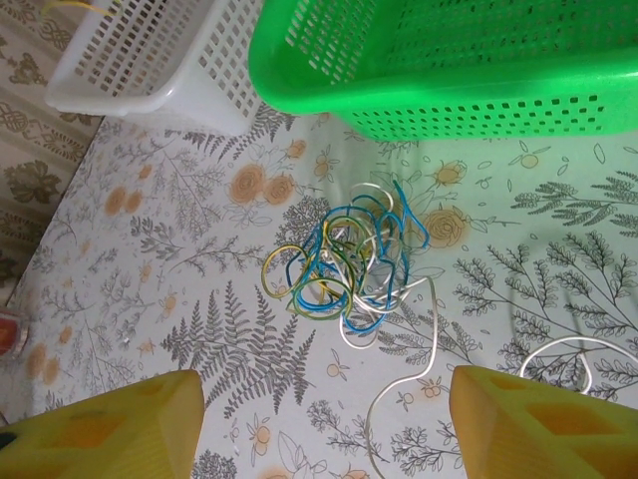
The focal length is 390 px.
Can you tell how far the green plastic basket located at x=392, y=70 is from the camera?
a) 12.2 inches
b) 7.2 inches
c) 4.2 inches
a
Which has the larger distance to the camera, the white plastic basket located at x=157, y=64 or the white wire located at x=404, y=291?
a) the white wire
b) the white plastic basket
b
